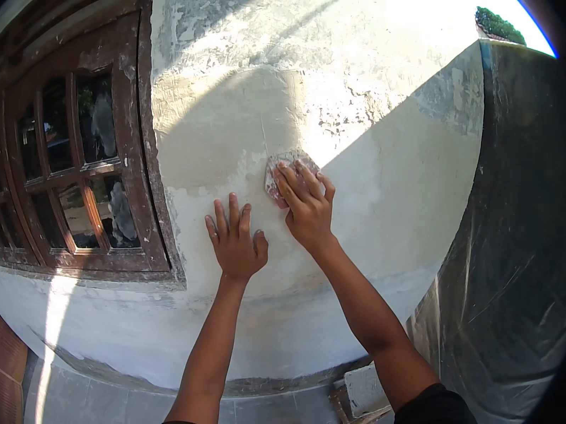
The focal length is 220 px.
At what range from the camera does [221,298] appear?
0.381 m

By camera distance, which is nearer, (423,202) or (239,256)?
(239,256)

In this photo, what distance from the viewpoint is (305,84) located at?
32.1cm

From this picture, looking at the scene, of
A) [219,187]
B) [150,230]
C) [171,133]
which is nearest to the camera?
[171,133]

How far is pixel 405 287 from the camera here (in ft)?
2.147

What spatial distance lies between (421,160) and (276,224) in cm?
37.8

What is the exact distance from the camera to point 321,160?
389mm

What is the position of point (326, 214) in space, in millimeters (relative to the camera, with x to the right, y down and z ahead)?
(76, 3, 372)

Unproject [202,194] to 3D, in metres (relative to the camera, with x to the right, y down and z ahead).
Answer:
(-0.144, -0.032, 0.370)

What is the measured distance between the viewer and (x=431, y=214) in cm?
52.1

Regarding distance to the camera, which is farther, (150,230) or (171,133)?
(150,230)

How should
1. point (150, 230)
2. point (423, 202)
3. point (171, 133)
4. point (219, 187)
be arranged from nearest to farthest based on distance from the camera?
point (171, 133) → point (219, 187) → point (150, 230) → point (423, 202)

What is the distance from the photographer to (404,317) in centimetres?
84.8

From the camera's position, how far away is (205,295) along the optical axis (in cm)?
47.8

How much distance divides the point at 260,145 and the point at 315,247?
0.199 meters

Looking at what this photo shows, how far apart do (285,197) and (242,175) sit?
8.5 cm

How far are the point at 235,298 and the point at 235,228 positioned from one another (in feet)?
0.450

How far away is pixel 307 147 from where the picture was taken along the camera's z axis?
374 mm

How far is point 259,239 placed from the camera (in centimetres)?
41.6

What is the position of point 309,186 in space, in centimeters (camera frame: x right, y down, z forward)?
(4.4, -4.2, 35.8)

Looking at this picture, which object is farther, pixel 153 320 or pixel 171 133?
pixel 153 320

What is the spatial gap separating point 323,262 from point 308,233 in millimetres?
60

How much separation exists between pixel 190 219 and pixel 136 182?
14.1cm
